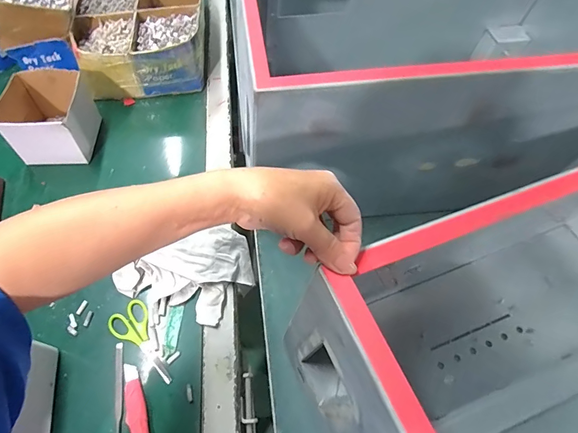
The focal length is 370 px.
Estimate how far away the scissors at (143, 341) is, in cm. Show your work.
Edges: (138, 299), (168, 384)
Actual size across the line of sight ≈ 13.4 cm
Apparent size = √((168 - 138)² + (384 - 299)²) = 90 px
Depth = focal length · actual size / apparent size = 370 · 13.4 / 90 = 55.1 cm
